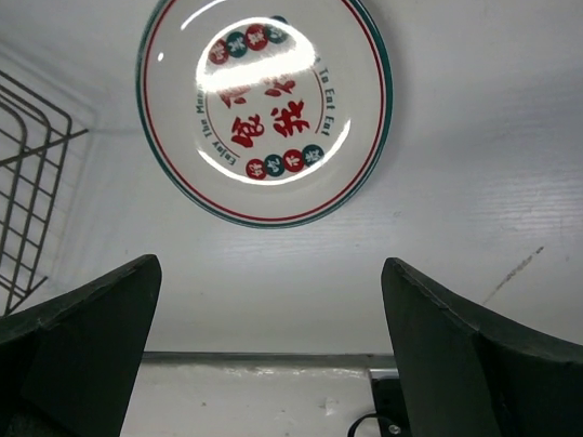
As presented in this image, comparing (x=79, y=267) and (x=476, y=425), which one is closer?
(x=476, y=425)

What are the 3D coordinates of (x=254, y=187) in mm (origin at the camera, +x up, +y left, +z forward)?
(23, 29, 317)

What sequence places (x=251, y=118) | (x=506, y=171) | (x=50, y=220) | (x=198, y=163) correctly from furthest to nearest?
(x=50, y=220), (x=198, y=163), (x=251, y=118), (x=506, y=171)

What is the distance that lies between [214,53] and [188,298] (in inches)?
8.28

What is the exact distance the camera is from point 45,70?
33.1 cm

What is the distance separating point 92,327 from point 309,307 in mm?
260

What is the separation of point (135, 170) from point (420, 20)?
238 mm

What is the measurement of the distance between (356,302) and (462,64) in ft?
0.605

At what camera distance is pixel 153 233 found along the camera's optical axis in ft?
1.189

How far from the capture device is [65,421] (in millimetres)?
88

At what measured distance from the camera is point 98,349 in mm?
103

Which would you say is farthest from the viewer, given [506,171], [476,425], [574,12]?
[506,171]

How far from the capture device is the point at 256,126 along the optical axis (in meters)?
0.299

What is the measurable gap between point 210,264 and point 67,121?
0.166 meters

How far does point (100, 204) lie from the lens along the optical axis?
0.366 metres

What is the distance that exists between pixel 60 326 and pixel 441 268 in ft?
0.871

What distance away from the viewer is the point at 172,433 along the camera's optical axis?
17.62 inches

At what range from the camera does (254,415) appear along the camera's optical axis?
0.406 meters

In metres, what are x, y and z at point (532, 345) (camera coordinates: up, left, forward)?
(-0.022, -0.042, 0.075)

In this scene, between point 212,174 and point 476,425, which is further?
point 212,174

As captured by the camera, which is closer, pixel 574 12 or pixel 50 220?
pixel 574 12

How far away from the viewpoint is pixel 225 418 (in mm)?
418

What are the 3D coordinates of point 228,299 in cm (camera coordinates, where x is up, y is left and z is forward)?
(-7.0, 5.6, 36.8)
